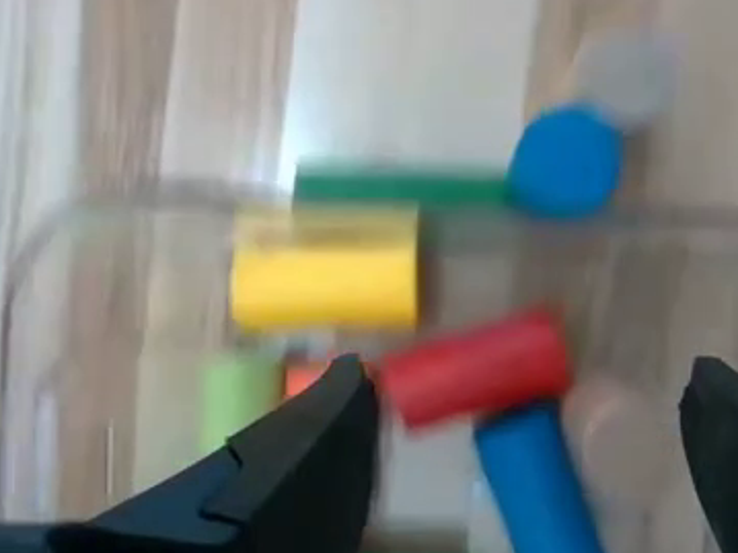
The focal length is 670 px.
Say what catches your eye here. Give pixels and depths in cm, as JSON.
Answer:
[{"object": "red cylinder", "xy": [473, 369], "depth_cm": 21.8}, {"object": "blue cylinder", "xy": [539, 504], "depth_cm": 21.2}, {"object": "yellow cylinder", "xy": [323, 282], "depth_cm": 22.1}]

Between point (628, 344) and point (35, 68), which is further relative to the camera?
point (35, 68)

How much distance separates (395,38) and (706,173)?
0.414 feet

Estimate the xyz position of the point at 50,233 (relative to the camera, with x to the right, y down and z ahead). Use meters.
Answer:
(-0.116, -0.016, 0.263)

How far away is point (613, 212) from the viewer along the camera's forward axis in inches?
9.38

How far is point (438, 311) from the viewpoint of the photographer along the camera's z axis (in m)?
0.25

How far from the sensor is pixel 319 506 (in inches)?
3.08

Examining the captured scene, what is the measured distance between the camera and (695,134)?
9.21 inches

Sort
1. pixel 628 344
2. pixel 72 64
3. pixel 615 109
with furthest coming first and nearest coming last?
pixel 72 64 → pixel 628 344 → pixel 615 109

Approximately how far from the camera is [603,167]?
7.10 inches

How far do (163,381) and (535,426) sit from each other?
0.14 m

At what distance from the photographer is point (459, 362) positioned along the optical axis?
0.22 metres

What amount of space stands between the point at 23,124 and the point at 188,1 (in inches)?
2.97

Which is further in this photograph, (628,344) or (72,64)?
(72,64)

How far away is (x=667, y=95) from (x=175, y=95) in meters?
0.17

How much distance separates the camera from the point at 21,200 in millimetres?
264

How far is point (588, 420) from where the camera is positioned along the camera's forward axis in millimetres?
185

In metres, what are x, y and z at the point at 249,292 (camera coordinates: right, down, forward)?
(-0.037, 0.005, 0.223)
